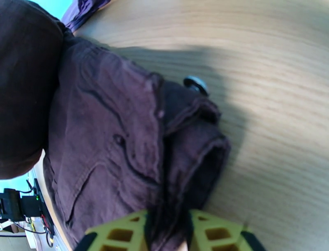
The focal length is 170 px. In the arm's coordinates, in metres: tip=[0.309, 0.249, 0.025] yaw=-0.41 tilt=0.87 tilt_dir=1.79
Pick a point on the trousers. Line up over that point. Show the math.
Trousers: at (111, 136)
Spot straight below the gripper: (172, 215)
Offset right in the picture ≈ -0.047 m
Offset up in the picture ≈ 0.050 m
Picture right, in the arm's axes = (cos(yaw), sin(yaw)) = (cos(-0.41), sin(-0.41)) = (0.917, -0.399)
Picture up, in the arm's axes = (-sin(yaw), cos(yaw)) = (0.399, 0.917)
Move = offset right × picture right + offset up × picture up = -0.047 × (0.917, -0.399) + 0.050 × (0.399, 0.917) = (-0.023, 0.065) m
New position = tip + move = (0.309, 0.249) + (-0.023, 0.065) = (0.286, 0.314) m
Length of the move = √((-0.023)² + 0.065²) = 0.069 m
Lined up before the move (within 0.02 m)? 0.069 ≥ 0.02, so no
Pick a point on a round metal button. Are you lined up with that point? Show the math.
Round metal button: at (196, 84)
Spot straight below the gripper: (172, 215)
Offset right in the picture ≈ 0.016 m
Offset up in the picture ≈ 0.077 m
Picture right, in the arm's axes = (cos(yaw), sin(yaw)) = (cos(-0.41), sin(-0.41)) = (0.917, -0.399)
Picture up, in the arm's axes = (-sin(yaw), cos(yaw)) = (0.399, 0.917)
Move = offset right × picture right + offset up × picture up = 0.016 × (0.917, -0.399) + 0.077 × (0.399, 0.917) = (0.045, 0.064) m
New position = tip + move = (0.309, 0.249) + (0.045, 0.064) = (0.354, 0.313) m
Length of the move = √(0.045² + 0.064²) = 0.078 m
Lined up (within 0.02 m)? 0.078 ≥ 0.02, so no
